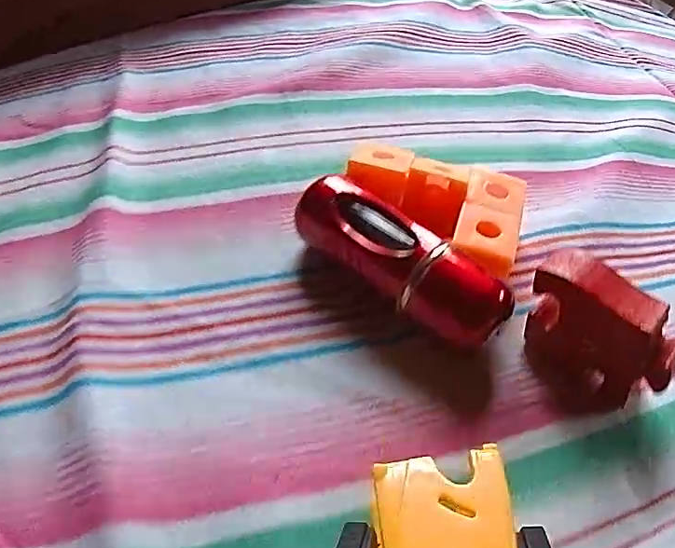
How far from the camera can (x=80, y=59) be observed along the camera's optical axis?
0.275 meters

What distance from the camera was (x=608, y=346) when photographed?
0.140 metres

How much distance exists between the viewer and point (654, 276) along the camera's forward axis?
0.633ft

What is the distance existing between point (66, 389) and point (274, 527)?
0.069 meters

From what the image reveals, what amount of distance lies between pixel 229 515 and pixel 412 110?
0.192 meters

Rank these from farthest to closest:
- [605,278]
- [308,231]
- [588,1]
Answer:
[588,1] → [308,231] → [605,278]

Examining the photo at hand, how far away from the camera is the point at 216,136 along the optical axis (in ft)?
0.743

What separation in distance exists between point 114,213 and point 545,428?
6.12 inches

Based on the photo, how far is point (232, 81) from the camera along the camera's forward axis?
0.849 ft

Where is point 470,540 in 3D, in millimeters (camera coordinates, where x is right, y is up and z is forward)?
(24, -48, 95)

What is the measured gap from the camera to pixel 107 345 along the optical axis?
0.498 ft

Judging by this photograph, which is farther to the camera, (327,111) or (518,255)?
(327,111)

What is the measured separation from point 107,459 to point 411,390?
8.1 cm

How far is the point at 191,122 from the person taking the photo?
0.762 ft

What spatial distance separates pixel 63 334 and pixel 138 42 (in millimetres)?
201

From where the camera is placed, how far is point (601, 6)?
409mm

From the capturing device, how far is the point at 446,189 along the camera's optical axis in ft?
0.598

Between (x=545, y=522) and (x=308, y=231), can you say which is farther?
(x=308, y=231)

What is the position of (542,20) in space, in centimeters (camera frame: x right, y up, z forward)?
(13.3, 18.6, 36.0)

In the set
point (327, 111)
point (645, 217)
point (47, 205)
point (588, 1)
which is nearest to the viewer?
point (47, 205)

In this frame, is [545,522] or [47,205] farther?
[47,205]

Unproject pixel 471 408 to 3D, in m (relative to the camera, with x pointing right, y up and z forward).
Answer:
(0.035, -0.036, 0.146)

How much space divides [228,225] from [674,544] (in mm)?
167
